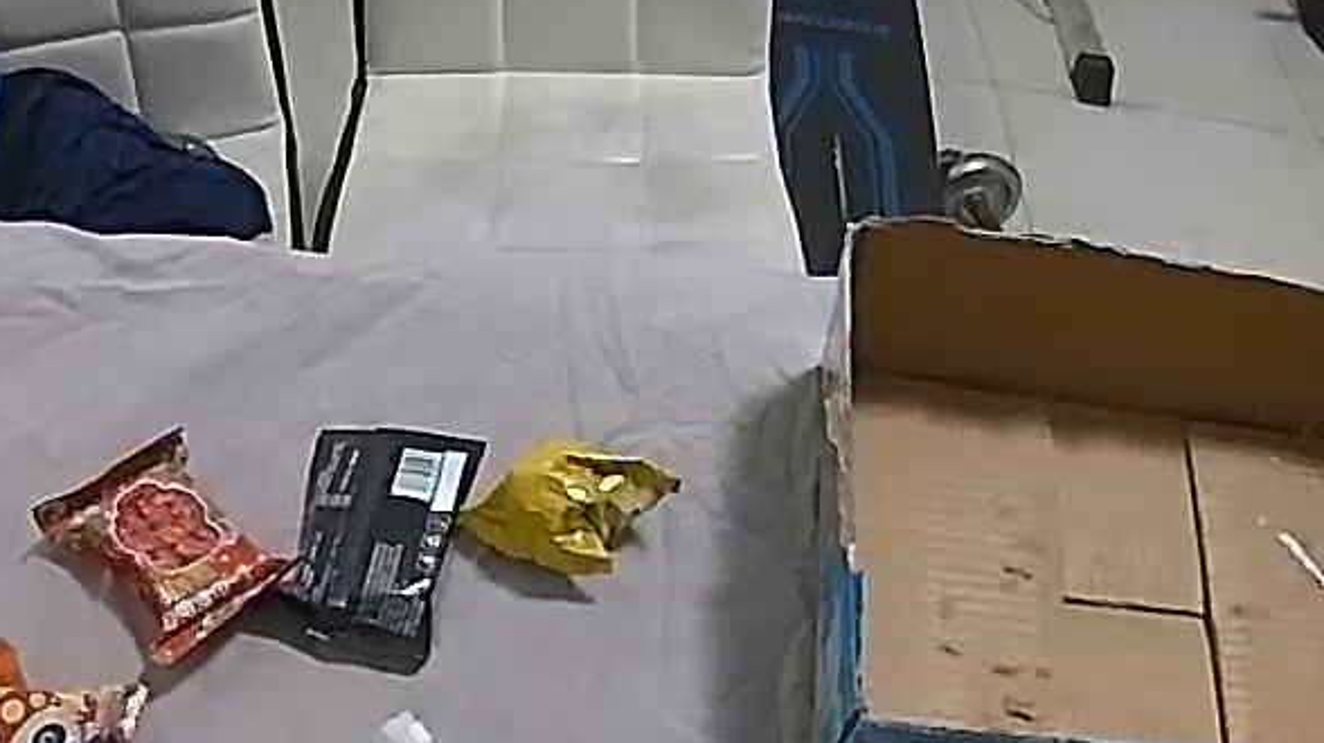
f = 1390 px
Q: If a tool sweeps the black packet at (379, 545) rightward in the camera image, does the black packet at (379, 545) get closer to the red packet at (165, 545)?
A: no
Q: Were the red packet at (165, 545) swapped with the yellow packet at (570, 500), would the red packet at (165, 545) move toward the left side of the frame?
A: no
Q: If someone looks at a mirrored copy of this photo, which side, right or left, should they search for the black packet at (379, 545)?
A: right
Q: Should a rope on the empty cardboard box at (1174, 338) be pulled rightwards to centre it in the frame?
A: no
